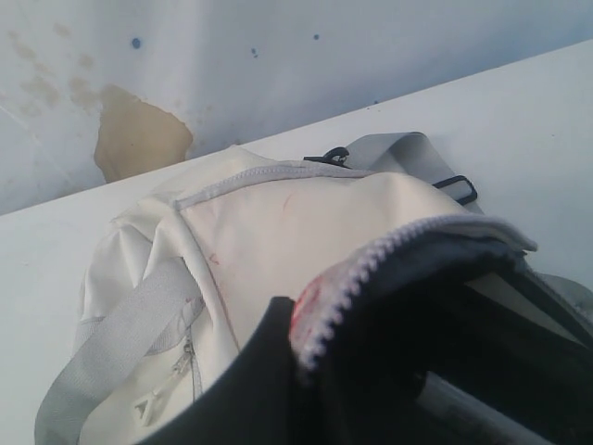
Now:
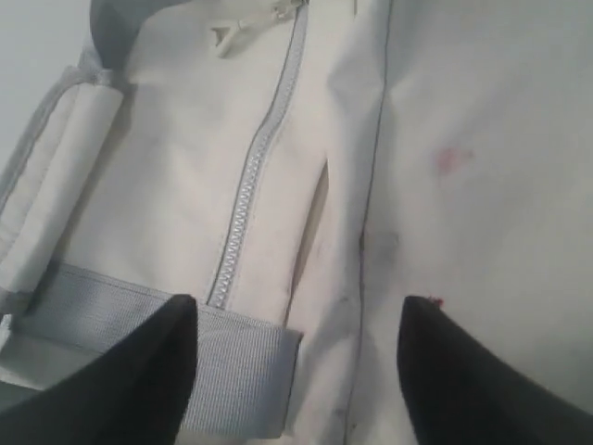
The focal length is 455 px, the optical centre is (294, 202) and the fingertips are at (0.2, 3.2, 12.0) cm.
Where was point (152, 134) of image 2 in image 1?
out of view
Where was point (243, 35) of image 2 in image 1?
[159, 400]
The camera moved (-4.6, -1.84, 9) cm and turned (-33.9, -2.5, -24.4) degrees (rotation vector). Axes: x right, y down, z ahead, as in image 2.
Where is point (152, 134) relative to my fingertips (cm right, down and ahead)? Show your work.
Same point in image 1: out of view, so can't triangulate
Depth: about 23.9 cm
Right of the camera = (x - centre x) * depth / focal length = (152 - 294) * 23.9 / 455 = -7.5 cm
Down from the camera = (y - centre y) * depth / focal length = (134 - 202) * 23.9 / 455 = -3.6 cm
Offset = (right, down, depth) - fingertips = (-7.5, -3.6, 23.9) - (0.2, 3.2, 12.0) = (-7.7, -6.8, 11.9) cm
If I closed now, would that point be between the fingertips? no
